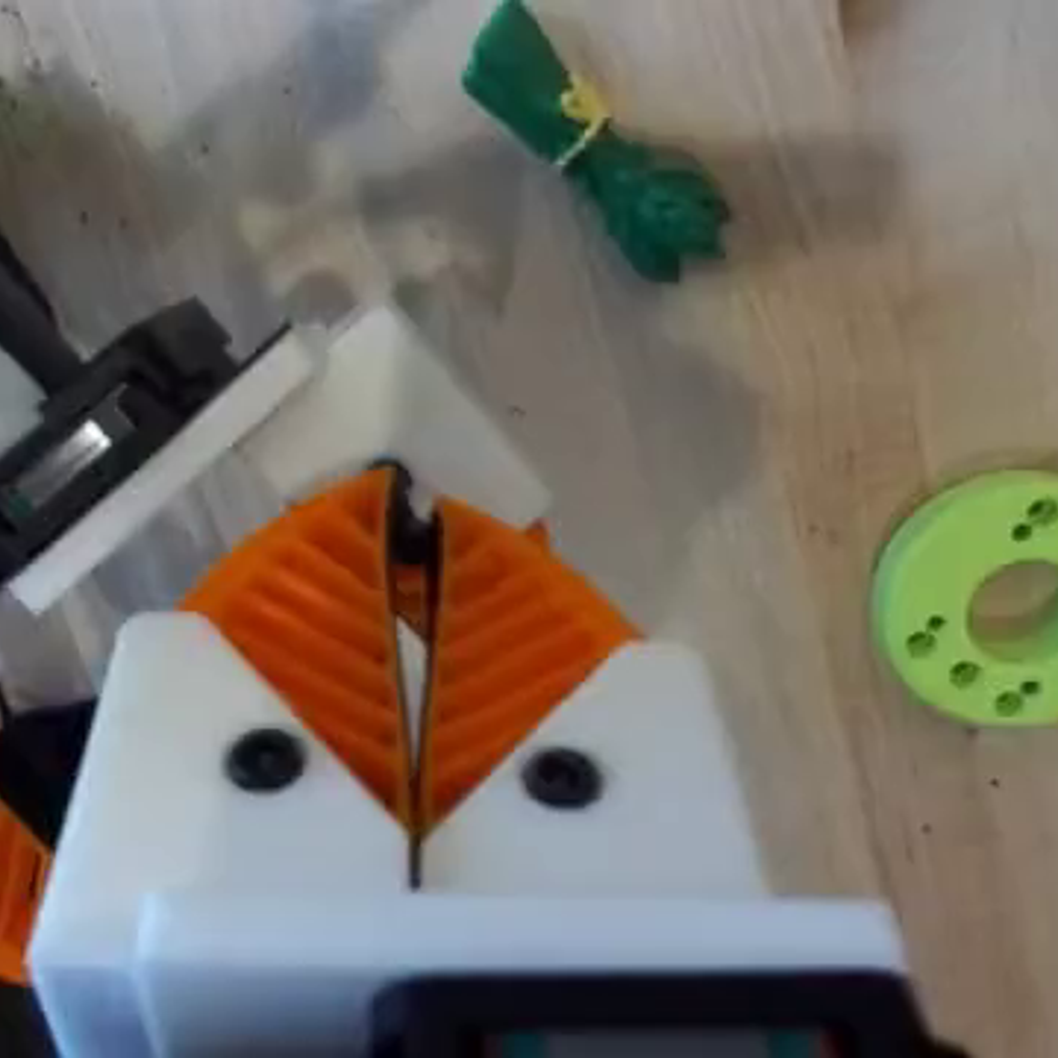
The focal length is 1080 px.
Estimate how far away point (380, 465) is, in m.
0.206
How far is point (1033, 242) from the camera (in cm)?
34.9
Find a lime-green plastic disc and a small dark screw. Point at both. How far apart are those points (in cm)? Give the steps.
Lime-green plastic disc: pixel (1024, 677), depth ≈ 36.8 cm
Small dark screw: pixel (265, 762), depth ≈ 13.7 cm
Gap across the image ≈ 23.5 cm
Depth gap = 36.8 − 13.7 = 23.1 cm
Total distance = √(gap across the image² + depth gap²) = √(23.5² + 23.1²) = 33.0 cm
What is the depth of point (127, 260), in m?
0.382
